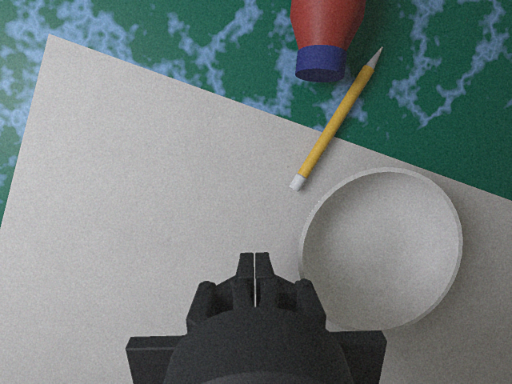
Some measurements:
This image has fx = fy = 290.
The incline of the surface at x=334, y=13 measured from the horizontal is 23°.
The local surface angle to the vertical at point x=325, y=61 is 83°.
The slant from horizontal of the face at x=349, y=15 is 32°.
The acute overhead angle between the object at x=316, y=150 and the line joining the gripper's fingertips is 57°.
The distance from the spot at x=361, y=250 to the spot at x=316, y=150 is 83 mm.
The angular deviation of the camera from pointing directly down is 10°.
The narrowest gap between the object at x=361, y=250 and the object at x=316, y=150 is 17 mm.
